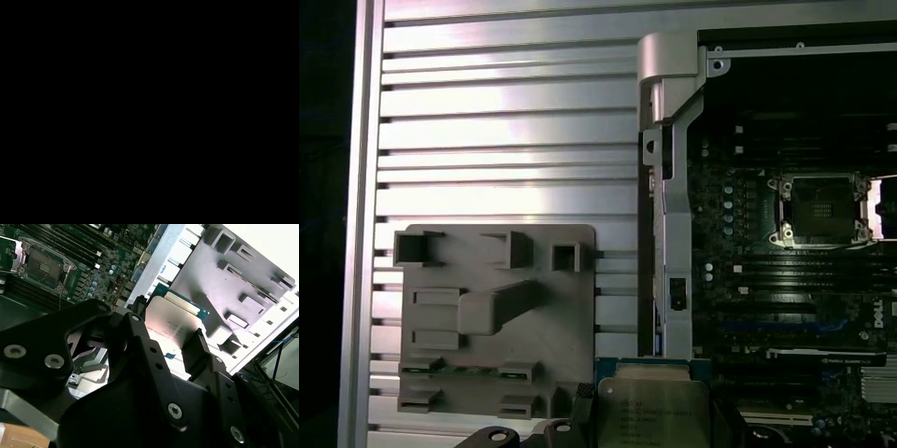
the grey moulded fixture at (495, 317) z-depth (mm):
264
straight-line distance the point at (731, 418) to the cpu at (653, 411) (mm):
28
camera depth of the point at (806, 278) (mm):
350
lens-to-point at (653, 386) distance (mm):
142
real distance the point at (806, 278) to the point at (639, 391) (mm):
278
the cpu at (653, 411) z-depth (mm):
138
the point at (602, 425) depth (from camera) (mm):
137
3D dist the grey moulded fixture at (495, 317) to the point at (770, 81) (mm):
260
